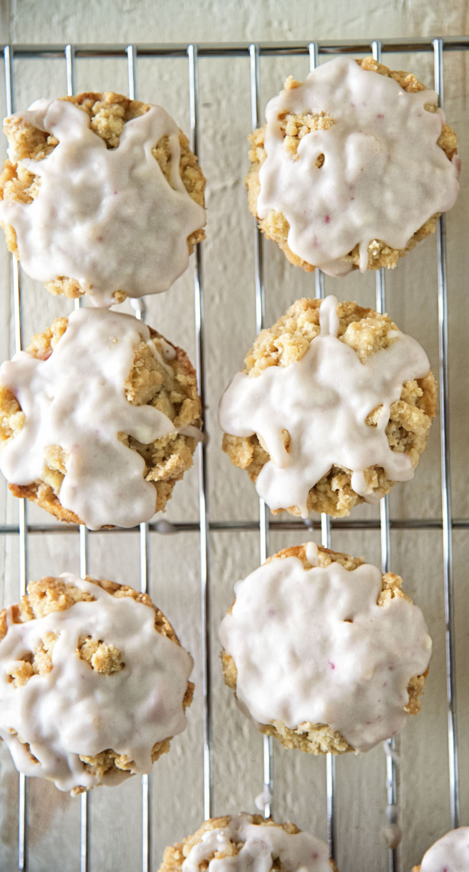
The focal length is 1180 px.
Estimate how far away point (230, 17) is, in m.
0.457
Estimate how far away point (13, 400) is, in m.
0.394
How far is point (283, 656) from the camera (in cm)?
38.9
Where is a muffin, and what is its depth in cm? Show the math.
Position in the image: (329, 408)
Opposite edges: (259, 494), (395, 324)
Size in pixels = √((395 - 259)² + (494 - 324)²) = 218 px
True size ≈ 7.2 cm
Depth = focal length · true size / size in pixels = 1180 · 7.2 / 218 = 39.0 cm
